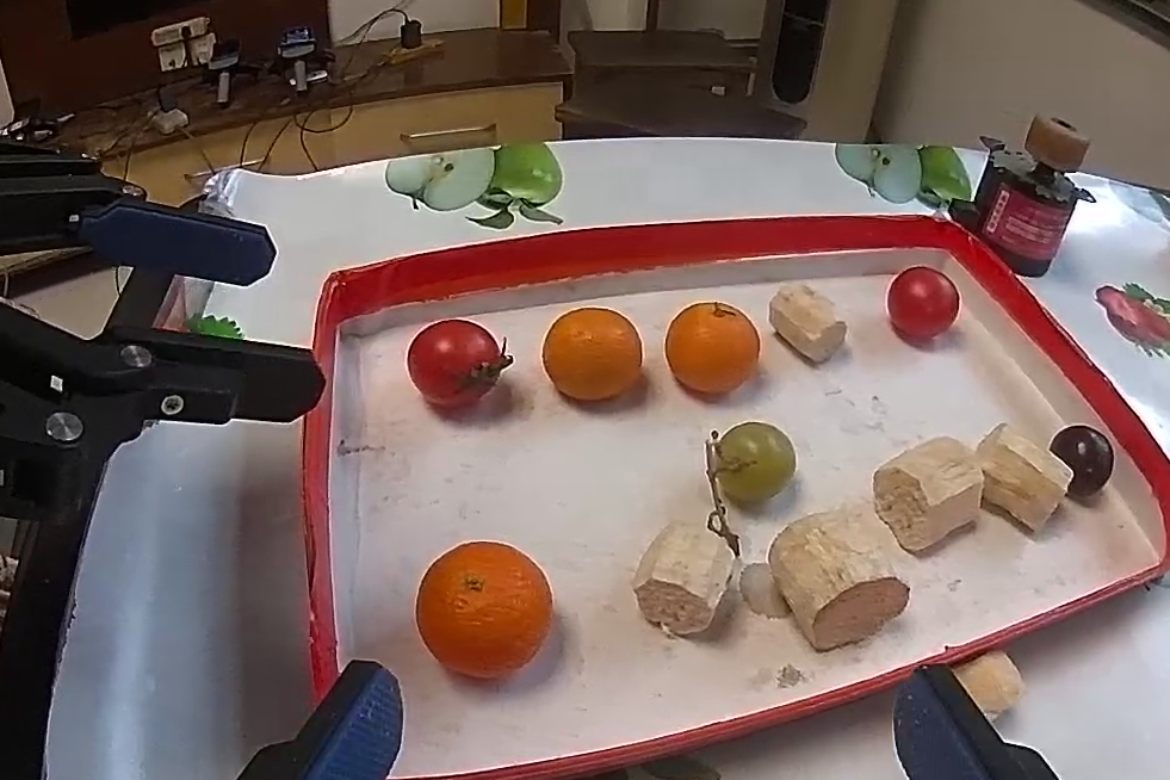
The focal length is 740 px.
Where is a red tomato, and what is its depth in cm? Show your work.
Location: (456, 359)
Endpoints: (422, 394), (485, 330)
Apparent size = sqrt((485 - 422)**2 + (394 - 330)**2) = 90 px
Actual size ~ 3.1 cm
Distance from the camera = focal length * actual size / apparent size = 740 * 3.1 / 90 = 25.5 cm
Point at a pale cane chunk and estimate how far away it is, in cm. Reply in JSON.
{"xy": [926, 494], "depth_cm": 22.0}
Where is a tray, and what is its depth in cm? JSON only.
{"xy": [402, 483], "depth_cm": 23.7}
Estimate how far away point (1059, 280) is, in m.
0.375
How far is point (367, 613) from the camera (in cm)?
20.5
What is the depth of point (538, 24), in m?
1.791
